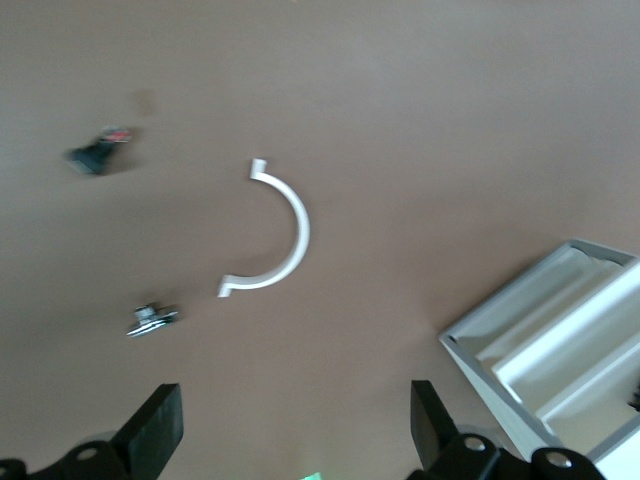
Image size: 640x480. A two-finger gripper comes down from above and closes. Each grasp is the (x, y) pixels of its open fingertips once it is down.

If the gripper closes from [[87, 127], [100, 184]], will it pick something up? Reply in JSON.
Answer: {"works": true}

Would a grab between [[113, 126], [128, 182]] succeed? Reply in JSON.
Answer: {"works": false, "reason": "slips"}

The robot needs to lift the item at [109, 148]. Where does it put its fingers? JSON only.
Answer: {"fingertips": [[85, 134], [120, 173]]}

